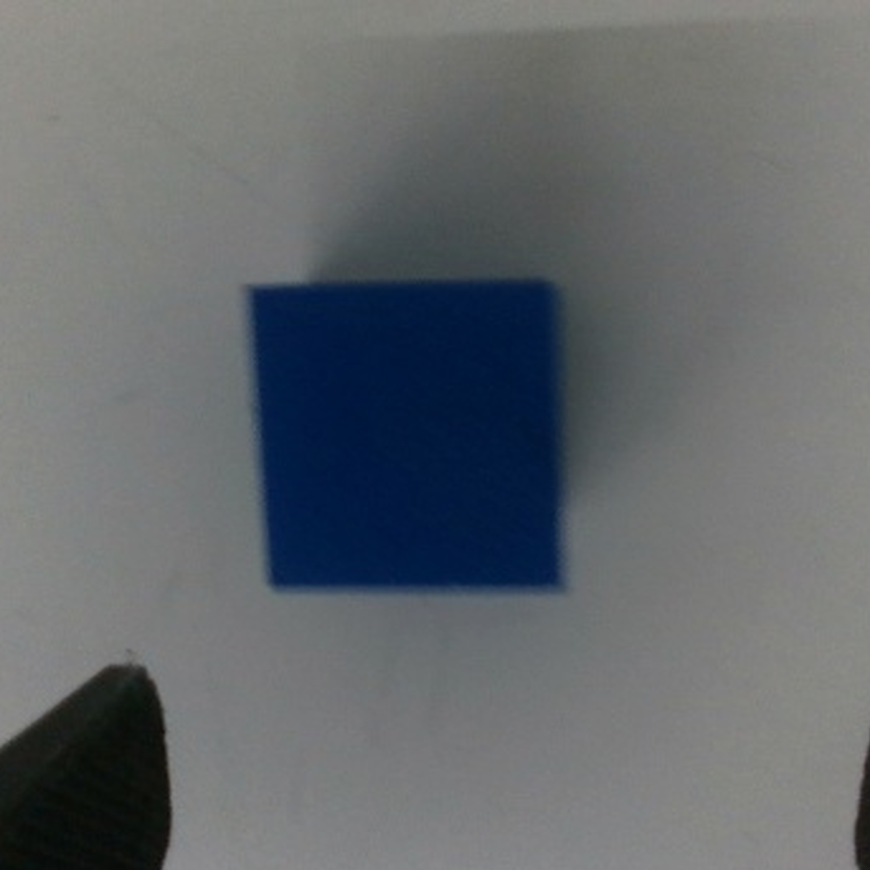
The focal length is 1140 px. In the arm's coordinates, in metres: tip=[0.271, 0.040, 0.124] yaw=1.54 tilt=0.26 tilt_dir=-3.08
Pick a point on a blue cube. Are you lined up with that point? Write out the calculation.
Blue cube: at (407, 366)
Spot straight below the gripper: (492, 566)
Error right in the picture ≈ -0.014 m
Error up in the picture ≈ 0.042 m
Picture right, in the arm's axes = (cos(yaw), sin(yaw)) = (cos(1.54), sin(1.54)) = (0.031, 1.000)
Picture up, in the arm's axes = (-sin(yaw), cos(yaw)) = (-1.000, 0.031)
Move = error right × picture right + error up × picture up = -0.014 × (0.031, 1.000) + 0.042 × (-1.000, 0.031) = (-0.042, -0.013) m
New position = tip + move = (0.271, 0.040) + (-0.042, -0.013) = (0.229, 0.027) m
Length of the move = √((-0.042)² + (-0.013)²) = 0.044 m
Lined up (within 0.02 m)? 0.044 ≥ 0.02, so no
